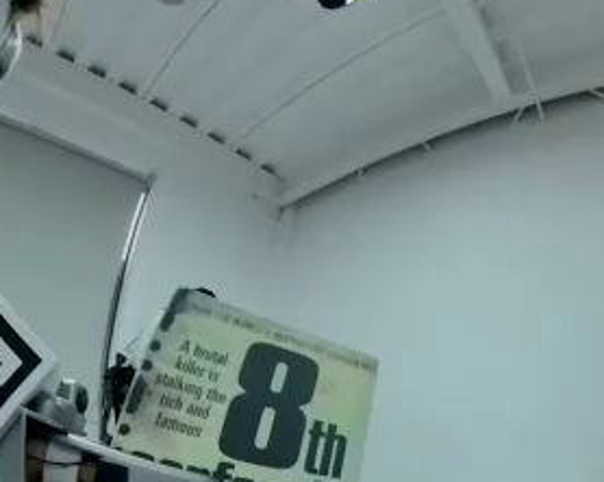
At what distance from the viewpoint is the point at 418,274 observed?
1587mm

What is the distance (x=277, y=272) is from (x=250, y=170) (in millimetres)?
757

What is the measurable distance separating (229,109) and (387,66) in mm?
985

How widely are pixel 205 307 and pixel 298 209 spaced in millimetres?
2461

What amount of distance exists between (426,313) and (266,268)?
1312mm

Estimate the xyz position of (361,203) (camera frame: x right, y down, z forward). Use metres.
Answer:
(0.364, -0.247, 2.163)

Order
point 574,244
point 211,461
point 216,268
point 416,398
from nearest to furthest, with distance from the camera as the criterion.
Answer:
1. point 211,461
2. point 574,244
3. point 416,398
4. point 216,268

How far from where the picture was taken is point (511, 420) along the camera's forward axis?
0.94 meters

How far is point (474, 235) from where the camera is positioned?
4.713ft

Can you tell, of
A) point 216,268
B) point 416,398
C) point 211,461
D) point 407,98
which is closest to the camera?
point 211,461

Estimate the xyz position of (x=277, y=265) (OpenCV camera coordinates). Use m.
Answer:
(-0.181, 0.175, 2.515)

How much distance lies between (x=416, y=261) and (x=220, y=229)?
4.312ft

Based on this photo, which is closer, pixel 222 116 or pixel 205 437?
pixel 205 437

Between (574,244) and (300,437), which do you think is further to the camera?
(574,244)

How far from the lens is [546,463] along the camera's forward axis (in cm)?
75.5

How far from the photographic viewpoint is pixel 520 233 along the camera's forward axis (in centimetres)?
126.3

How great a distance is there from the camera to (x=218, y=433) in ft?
0.68

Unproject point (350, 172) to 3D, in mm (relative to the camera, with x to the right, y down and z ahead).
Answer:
(296, -446, 2228)

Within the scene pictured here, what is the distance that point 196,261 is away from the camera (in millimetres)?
2174

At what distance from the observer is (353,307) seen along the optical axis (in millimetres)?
1832

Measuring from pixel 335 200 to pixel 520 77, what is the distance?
4.496 feet

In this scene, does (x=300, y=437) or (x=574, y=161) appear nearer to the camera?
(x=300, y=437)

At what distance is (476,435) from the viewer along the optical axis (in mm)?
1011
